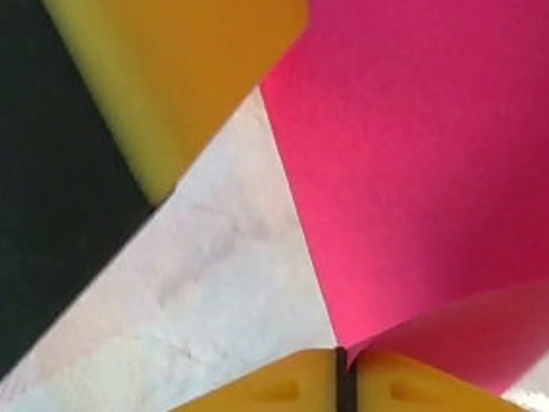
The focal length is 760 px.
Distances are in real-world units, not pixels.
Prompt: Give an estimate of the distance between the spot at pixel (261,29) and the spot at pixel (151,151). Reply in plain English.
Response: Just about 2.4 centimeters.

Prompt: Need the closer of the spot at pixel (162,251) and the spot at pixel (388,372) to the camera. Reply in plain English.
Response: It's the spot at pixel (388,372).

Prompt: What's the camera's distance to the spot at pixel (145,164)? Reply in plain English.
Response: The spot at pixel (145,164) sits about 8.1 centimeters away.

